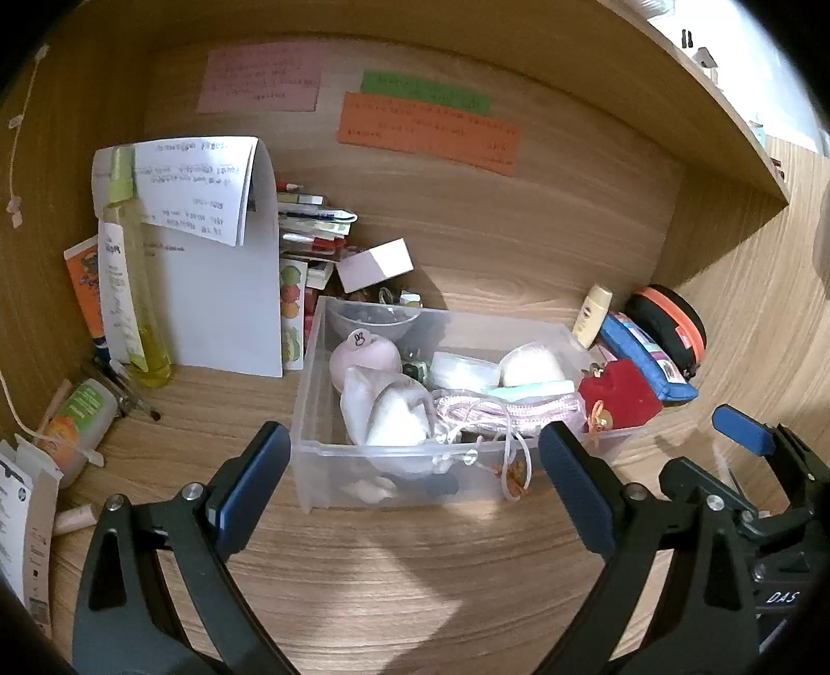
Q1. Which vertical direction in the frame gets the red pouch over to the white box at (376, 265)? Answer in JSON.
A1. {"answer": "up"}

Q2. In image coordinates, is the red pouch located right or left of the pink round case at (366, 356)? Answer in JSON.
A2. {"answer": "right"}

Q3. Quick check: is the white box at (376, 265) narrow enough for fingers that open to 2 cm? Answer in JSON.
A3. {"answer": false}

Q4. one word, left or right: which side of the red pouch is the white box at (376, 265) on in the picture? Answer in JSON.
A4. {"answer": "left"}

